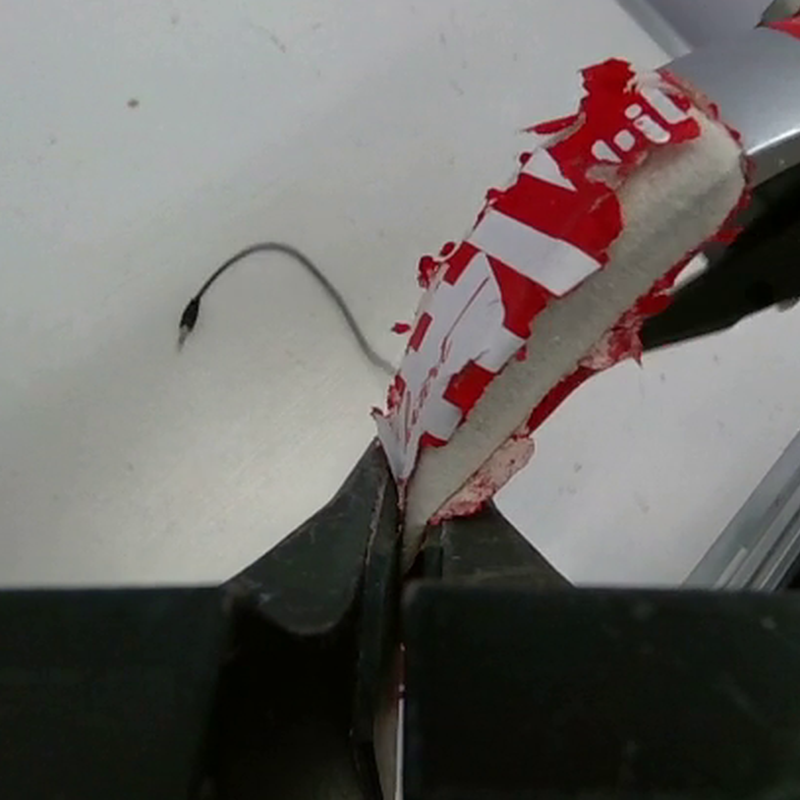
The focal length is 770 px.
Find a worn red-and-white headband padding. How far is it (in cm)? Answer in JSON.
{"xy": [637, 179], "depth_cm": 8.3}
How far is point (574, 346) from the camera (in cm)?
9.0
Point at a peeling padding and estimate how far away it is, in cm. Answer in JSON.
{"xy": [572, 254], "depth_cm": 8.5}
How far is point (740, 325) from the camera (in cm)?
59.6
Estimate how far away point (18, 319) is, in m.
0.44
